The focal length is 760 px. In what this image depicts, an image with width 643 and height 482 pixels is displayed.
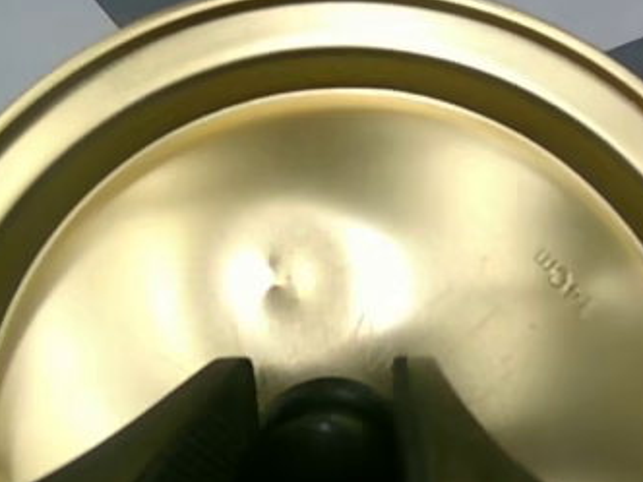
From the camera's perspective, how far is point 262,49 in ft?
0.491

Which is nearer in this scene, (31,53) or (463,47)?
(463,47)

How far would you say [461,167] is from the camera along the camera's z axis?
150mm

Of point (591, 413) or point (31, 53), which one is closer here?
point (591, 413)

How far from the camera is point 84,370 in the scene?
0.154 m

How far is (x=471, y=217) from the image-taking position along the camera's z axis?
0.149m

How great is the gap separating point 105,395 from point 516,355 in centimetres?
8.0

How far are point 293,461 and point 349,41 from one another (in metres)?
0.080

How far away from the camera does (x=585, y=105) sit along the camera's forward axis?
141mm

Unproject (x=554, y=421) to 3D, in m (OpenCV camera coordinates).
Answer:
(0.044, 0.034, 0.141)

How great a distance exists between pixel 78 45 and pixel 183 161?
332mm

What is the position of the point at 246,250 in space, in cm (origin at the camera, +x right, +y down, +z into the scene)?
(-1.4, 0.2, 15.3)

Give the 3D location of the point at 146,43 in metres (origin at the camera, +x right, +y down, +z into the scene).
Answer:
(-0.035, -0.040, 0.153)

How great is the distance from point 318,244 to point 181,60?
4.6 cm

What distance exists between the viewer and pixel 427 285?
0.148 m

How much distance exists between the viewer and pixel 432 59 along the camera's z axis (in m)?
0.146

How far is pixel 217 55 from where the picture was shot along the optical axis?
0.495 feet

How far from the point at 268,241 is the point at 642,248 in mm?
74

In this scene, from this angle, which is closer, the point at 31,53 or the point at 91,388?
the point at 91,388

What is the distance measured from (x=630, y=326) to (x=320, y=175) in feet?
0.223

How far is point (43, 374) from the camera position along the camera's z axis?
0.510 ft
